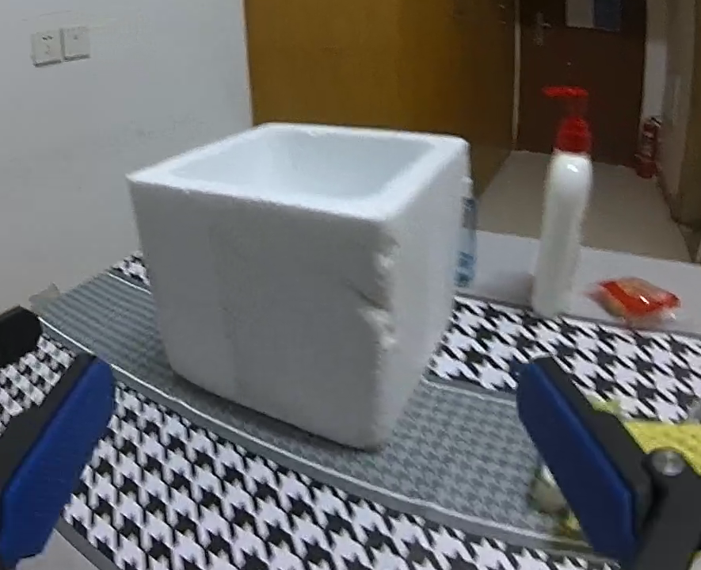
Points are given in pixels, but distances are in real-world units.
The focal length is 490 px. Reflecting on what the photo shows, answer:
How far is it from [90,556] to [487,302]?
15.25 inches

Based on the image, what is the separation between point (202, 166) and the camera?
32.4 cm

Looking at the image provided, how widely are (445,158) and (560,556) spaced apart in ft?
0.84

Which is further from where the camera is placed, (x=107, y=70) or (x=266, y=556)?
(x=107, y=70)

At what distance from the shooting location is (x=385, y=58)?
4.514 feet

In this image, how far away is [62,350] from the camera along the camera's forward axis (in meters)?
0.38

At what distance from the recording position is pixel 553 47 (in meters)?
3.19

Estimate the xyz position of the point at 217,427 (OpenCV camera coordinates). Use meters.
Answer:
(-0.090, 0.101, 0.319)

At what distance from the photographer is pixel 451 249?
354mm

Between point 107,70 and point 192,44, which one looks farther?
point 192,44

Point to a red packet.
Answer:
(635,296)

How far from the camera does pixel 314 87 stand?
5.041 feet

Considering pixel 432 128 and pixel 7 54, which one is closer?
pixel 7 54

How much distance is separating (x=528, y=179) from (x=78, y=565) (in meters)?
3.30

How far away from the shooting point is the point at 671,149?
261.5 cm

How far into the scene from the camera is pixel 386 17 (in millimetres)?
1306

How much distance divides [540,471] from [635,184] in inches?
134.21

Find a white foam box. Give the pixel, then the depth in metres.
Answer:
[298,265], 0.249 metres

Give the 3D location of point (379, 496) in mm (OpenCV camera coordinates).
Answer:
(19, 126, 270)
